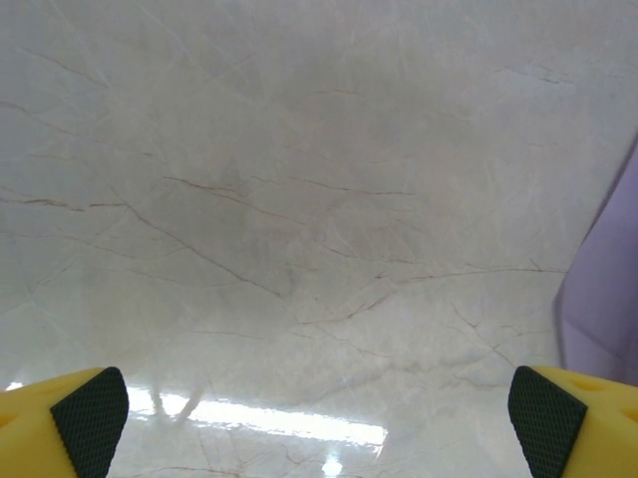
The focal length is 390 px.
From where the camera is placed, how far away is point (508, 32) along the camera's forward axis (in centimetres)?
15.5

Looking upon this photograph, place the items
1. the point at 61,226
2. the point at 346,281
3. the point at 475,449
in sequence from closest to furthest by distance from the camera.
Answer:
the point at 61,226 → the point at 346,281 → the point at 475,449

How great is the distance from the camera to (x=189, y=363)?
5.25 inches

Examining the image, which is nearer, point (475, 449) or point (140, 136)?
point (140, 136)

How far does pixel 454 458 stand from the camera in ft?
0.545

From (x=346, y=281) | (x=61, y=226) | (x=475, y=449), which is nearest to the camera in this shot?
(x=61, y=226)

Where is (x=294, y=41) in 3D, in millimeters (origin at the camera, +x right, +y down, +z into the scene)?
(-6, -68, 133)

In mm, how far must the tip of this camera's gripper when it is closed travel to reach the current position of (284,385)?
55

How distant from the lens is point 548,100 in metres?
0.163

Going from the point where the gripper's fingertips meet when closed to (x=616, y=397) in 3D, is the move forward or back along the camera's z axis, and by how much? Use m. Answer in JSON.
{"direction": "back", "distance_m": 0.021}

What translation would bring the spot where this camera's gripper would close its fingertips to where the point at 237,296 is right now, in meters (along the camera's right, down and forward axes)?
(-0.027, -0.016, 0.043)

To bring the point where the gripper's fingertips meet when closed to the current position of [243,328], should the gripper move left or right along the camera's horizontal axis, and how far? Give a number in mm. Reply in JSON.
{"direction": "left", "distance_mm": 25}

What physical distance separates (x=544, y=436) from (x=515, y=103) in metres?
0.130

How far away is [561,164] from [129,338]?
185 mm

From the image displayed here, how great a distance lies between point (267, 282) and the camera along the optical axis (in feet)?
0.453

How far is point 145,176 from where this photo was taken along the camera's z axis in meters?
0.124

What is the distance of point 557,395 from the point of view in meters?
0.076

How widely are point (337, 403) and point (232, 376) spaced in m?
0.042

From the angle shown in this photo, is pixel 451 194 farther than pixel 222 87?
Yes

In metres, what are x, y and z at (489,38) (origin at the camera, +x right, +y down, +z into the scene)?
(0.070, -0.080, 0.153)

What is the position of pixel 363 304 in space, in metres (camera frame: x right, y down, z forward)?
(0.019, 0.024, 0.149)

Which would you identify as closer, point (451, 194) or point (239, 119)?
point (239, 119)

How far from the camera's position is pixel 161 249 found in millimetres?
128

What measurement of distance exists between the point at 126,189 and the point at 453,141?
4.72 inches

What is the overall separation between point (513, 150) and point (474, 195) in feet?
0.087

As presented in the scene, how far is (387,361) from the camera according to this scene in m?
0.154

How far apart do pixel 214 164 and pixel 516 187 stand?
122 mm
